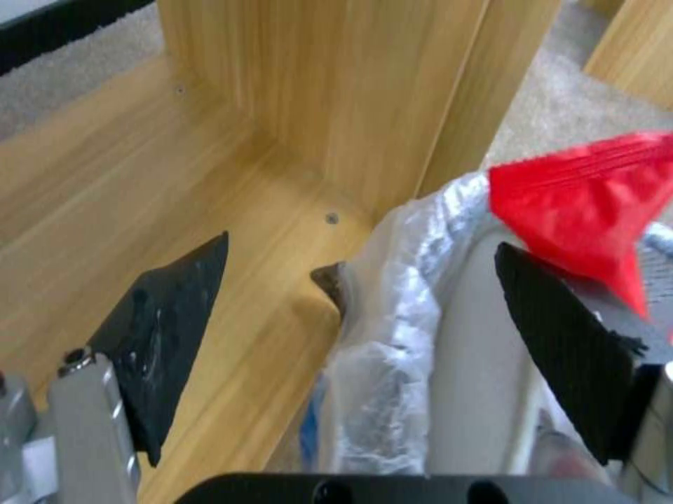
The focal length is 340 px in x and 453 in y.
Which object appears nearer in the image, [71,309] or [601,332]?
[601,332]

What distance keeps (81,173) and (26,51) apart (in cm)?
31.5

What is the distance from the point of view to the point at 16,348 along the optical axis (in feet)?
0.943

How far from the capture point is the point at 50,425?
65 mm

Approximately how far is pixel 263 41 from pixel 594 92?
0.858 meters

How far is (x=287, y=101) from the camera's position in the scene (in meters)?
0.404

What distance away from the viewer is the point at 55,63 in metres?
0.568

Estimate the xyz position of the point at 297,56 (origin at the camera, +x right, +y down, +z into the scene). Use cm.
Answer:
(-4.1, -16.0, 36.5)

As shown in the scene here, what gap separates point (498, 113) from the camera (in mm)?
372

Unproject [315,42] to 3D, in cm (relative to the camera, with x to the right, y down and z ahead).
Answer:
(-2.0, -16.1, 34.3)

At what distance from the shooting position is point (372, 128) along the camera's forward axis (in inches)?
14.08

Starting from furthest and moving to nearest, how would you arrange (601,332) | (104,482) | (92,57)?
(92,57)
(601,332)
(104,482)

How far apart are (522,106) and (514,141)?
0.369 ft

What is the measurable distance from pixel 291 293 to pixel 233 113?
8.73 inches

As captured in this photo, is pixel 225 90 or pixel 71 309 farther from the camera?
pixel 225 90

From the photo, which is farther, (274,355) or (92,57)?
(92,57)

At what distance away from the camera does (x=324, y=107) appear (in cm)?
37.9

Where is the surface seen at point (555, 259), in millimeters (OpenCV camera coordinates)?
(65, 1, 100)

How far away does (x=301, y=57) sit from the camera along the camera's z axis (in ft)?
1.185

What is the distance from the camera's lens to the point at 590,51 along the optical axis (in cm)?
93.9

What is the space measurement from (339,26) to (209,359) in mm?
260

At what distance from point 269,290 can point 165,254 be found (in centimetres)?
11.1

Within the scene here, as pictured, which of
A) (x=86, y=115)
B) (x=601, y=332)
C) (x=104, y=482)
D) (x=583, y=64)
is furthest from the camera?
(x=583, y=64)
